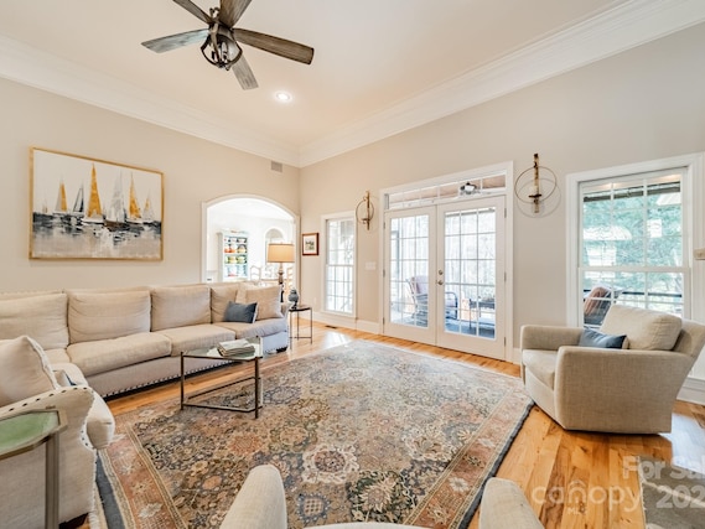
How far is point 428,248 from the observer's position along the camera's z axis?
4238 mm

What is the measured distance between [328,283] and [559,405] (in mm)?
4168

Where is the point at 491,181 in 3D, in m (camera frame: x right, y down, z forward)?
(1.75, -1.05, 3.68)

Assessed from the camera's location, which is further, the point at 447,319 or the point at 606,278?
the point at 447,319

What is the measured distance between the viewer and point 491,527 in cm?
71

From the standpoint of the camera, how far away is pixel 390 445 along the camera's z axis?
1.92 m

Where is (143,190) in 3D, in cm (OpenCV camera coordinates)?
(-285, -101, 402)

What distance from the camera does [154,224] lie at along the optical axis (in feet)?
13.5

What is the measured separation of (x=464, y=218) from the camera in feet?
12.8

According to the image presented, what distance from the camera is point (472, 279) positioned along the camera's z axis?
382 cm

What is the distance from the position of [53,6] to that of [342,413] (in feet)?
14.4

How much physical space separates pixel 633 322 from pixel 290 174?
546 cm

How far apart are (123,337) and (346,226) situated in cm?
359

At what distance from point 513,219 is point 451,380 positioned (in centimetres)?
198

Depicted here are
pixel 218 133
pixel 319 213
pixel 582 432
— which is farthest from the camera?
pixel 319 213

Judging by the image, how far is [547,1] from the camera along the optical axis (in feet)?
8.53

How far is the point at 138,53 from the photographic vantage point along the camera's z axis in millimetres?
3275

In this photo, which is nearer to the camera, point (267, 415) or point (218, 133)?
point (267, 415)

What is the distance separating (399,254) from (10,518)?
4175 mm

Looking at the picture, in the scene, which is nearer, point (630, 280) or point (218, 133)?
point (630, 280)

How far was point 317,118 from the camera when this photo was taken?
4.69 m

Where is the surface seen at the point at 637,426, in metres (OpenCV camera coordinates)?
(1.93, 1.10, 1.97)

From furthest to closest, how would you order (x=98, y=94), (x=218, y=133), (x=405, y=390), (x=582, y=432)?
(x=218, y=133), (x=98, y=94), (x=405, y=390), (x=582, y=432)
